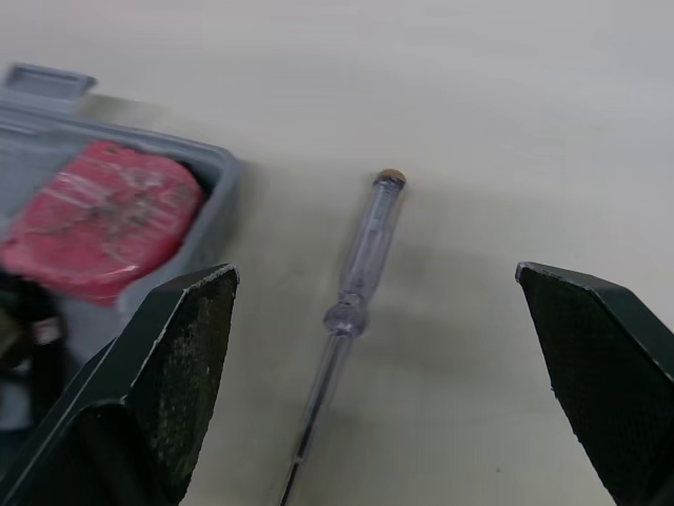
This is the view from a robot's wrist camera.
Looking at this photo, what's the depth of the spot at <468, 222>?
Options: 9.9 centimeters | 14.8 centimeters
14.8 centimeters
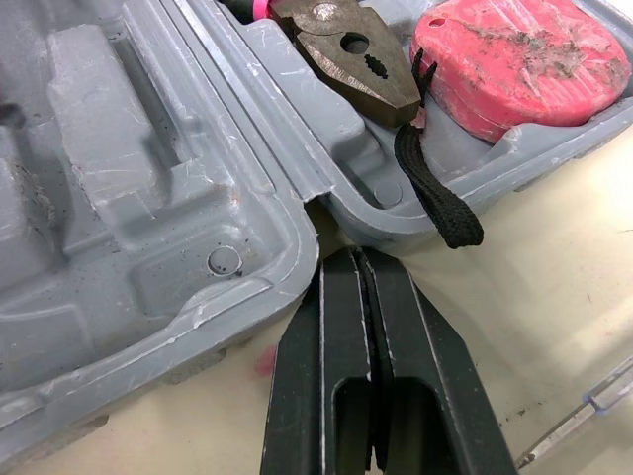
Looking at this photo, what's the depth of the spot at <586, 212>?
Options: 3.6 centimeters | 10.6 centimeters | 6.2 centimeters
10.6 centimeters
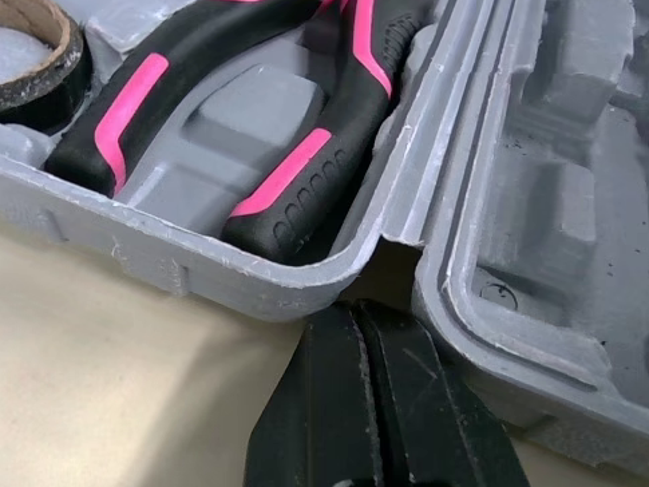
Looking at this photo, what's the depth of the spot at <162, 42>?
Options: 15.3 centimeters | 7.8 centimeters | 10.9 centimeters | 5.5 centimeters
10.9 centimeters
